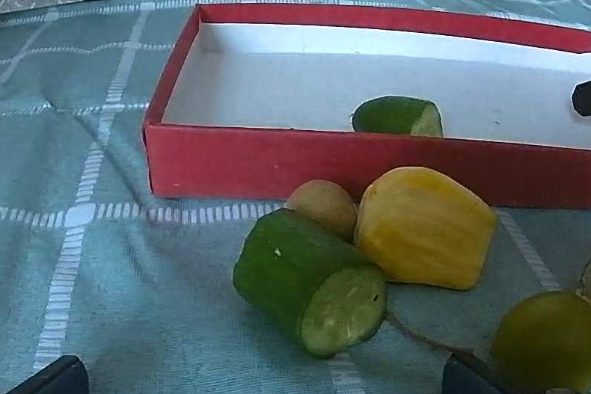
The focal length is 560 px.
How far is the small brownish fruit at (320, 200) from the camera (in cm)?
19.8
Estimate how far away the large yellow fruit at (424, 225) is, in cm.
19.3
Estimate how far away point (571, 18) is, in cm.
54.0
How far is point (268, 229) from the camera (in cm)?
17.2
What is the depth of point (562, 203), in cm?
23.3
